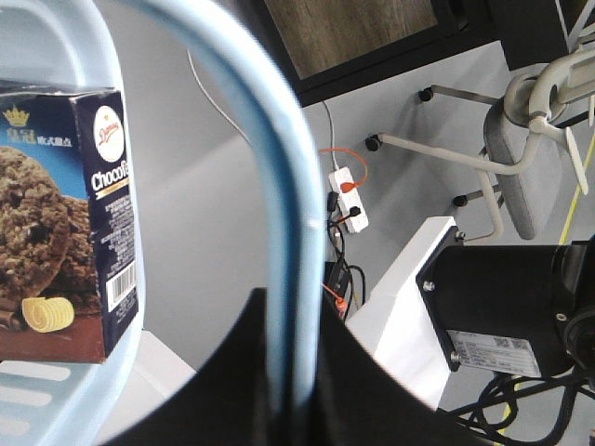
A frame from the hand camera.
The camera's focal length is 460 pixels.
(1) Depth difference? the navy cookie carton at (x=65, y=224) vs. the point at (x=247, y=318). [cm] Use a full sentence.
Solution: The front-to-back separation from the point at (x=247, y=318) back to the navy cookie carton at (x=65, y=224) is 7.6 cm.
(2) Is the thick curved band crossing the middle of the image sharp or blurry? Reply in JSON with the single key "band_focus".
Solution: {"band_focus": "blurry"}
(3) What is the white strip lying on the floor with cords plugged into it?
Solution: It is a power strip.
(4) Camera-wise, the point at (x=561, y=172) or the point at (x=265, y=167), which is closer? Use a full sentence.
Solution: Depth-wise, of the point at (x=561, y=172) and the point at (x=265, y=167), the nearer is the point at (x=265, y=167).
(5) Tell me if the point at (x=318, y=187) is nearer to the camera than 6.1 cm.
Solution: no
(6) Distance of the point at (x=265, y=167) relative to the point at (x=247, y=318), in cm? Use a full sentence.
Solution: The distance of the point at (x=247, y=318) from the point at (x=265, y=167) is about 3.5 cm.
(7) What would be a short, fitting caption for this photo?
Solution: Cookie box in a basket above a cabled floor
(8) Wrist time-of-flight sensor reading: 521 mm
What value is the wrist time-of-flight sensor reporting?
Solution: 521 mm
